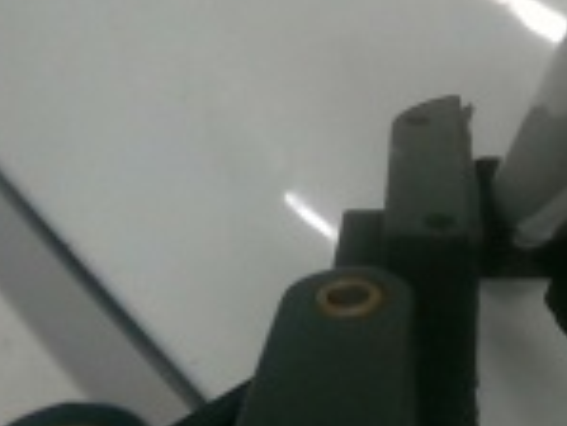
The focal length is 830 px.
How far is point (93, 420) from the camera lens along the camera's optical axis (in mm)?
66

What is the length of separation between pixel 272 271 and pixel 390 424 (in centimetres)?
8.4

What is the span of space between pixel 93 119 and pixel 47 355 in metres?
0.053

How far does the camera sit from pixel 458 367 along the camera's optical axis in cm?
7.8

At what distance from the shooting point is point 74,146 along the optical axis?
167mm

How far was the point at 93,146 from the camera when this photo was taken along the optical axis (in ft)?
0.540

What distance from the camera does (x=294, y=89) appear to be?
5.65 inches

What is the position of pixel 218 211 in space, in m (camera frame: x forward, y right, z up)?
(0.148, -0.010, 0.001)

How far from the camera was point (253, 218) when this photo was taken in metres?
0.145

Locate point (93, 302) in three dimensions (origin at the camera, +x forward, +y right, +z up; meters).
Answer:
(0.194, -0.040, -0.019)

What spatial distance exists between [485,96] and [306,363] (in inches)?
2.28

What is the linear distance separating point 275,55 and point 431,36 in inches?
1.14

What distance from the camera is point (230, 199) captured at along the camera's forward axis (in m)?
0.147

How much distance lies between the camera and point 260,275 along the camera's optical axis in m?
0.142

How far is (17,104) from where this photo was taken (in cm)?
17.6

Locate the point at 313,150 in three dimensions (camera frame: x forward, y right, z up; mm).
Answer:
(140, 6, 11)
